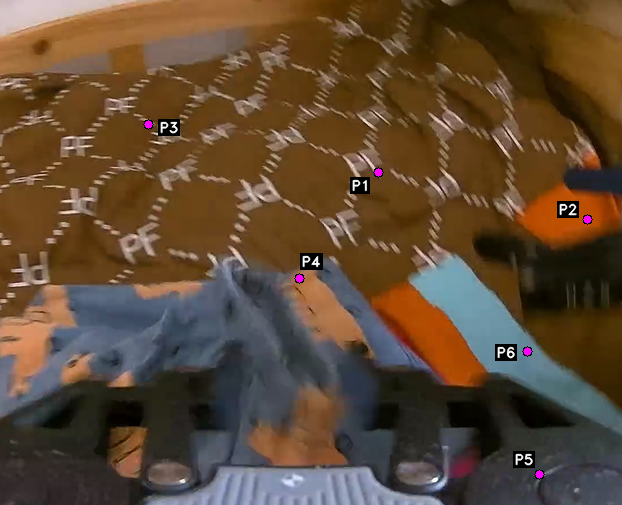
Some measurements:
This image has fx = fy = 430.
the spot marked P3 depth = 41.9 centimetres
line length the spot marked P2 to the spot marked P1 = 19.2 centimetres
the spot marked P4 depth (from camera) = 28.3 centimetres
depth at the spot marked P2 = 31.3 centimetres
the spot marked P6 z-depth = 25.1 centimetres
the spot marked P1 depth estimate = 35.8 centimetres
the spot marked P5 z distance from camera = 5.4 centimetres
